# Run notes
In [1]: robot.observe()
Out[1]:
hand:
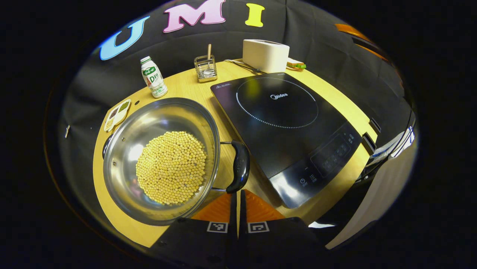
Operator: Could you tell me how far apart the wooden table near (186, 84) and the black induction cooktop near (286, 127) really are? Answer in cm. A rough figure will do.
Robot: It comes to 43 cm.
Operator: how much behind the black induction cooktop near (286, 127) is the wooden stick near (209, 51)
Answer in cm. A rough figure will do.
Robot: 16 cm behind.
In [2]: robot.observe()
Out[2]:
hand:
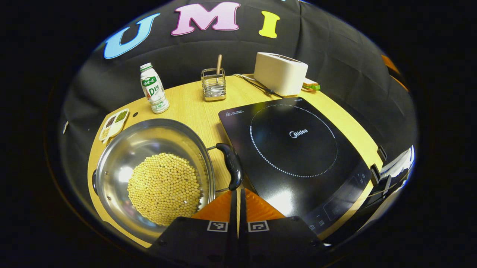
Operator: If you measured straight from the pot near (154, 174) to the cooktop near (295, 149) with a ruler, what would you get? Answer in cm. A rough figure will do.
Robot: Around 28 cm.
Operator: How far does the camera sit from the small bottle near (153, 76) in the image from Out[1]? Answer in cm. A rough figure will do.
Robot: Its depth is about 29 cm.
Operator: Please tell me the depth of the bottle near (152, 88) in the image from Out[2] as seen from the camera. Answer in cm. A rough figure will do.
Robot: Its depth is about 27 cm.
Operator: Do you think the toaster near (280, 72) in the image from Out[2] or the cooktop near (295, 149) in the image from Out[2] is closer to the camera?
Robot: Looks like the cooktop.
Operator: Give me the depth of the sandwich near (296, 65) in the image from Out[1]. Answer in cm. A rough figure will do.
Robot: It's about 43 cm away.
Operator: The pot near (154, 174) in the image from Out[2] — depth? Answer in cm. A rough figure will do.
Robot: Looks like 19 cm.
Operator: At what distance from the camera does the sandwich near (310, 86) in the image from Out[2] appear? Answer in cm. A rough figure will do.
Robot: It's about 42 cm away.
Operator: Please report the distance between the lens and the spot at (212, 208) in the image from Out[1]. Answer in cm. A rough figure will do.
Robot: Depth: 9 cm.
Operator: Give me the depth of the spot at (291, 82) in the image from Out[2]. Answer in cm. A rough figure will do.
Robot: It's roughly 34 cm from the lens.
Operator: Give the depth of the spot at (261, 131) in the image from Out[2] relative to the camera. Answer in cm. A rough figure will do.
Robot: The camera is 22 cm from the spot at (261, 131) in the image from Out[2].
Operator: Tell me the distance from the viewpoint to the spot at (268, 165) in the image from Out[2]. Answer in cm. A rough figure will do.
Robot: Maybe 18 cm.
